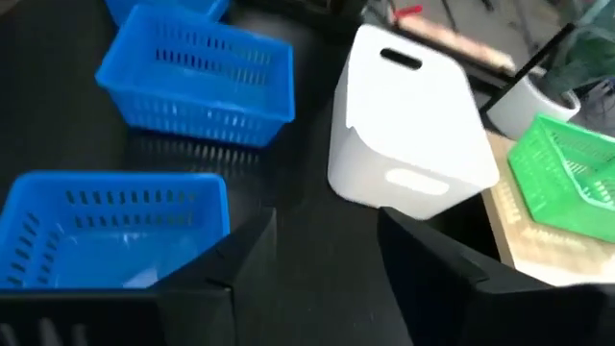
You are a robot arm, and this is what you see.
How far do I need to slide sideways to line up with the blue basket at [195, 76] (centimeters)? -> Left 13.0 centimeters.
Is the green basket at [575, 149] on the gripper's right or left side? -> Right.
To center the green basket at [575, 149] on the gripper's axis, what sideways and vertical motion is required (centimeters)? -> Right 28.7 centimeters, then down 4.3 centimeters.
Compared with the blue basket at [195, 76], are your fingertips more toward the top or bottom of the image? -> Bottom.
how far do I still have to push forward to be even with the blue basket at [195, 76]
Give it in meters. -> ~0.260 meters.
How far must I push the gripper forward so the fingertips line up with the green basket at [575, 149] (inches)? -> ~9.4 inches.
